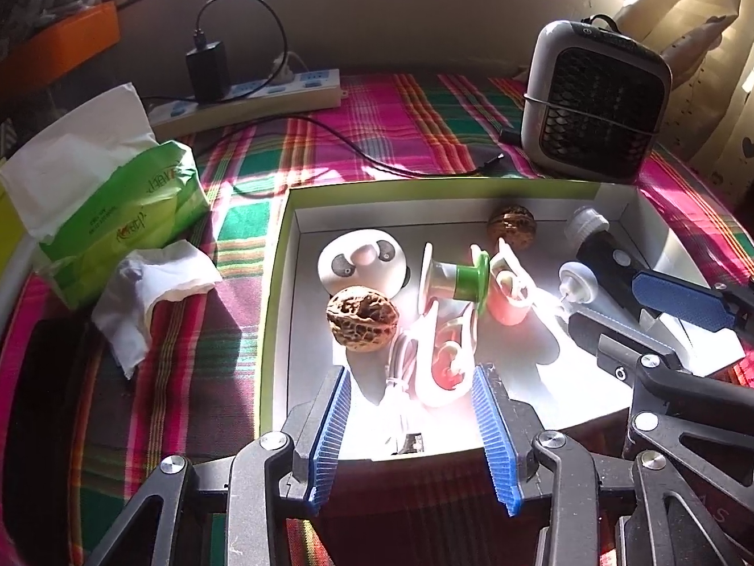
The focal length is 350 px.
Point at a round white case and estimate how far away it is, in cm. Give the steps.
Location: (363, 266)
Edges: (319, 258), (407, 267)
Span in pixels = √((407 - 319)² + (267 - 258)²) = 88 px
Physical span ≈ 4.5 cm
Depth = focal length × physical span / span in pixels = 350 × 4.5 / 88 = 17.9 cm
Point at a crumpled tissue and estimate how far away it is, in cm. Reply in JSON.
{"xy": [149, 289], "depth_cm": 14.7}
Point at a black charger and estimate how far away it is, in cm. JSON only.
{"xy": [208, 72], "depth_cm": 28.4}
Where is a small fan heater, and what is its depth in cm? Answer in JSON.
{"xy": [596, 101], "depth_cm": 21.2}
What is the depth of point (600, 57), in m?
0.187
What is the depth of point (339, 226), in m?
0.208
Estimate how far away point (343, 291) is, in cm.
15.4
